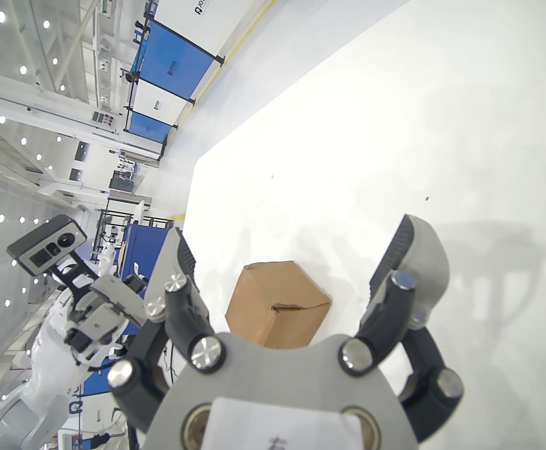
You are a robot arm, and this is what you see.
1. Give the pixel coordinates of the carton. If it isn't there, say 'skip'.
(277, 302)
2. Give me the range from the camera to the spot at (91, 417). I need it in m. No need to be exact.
3.4 m
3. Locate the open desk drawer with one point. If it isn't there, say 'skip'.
skip
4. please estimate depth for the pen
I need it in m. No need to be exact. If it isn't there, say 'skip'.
skip
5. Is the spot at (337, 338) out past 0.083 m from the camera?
no
